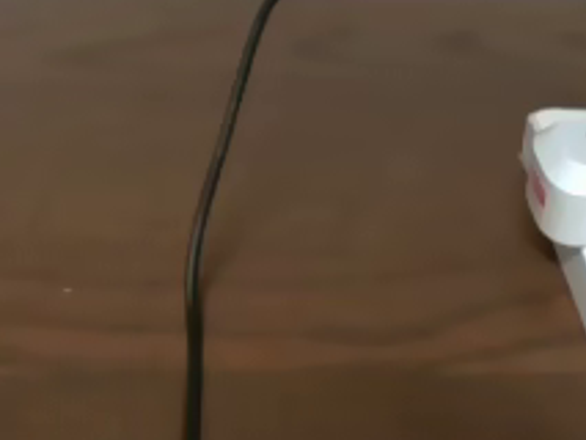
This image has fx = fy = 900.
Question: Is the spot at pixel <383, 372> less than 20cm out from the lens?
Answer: no

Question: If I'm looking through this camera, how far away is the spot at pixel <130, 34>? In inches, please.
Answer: 21.5in

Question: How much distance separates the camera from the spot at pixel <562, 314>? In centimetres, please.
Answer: 34.1cm

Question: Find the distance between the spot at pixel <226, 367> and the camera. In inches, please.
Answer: 12.9in

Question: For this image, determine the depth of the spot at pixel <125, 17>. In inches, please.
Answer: 22.2in

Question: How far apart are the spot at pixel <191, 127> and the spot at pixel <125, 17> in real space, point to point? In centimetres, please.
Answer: 14.6cm

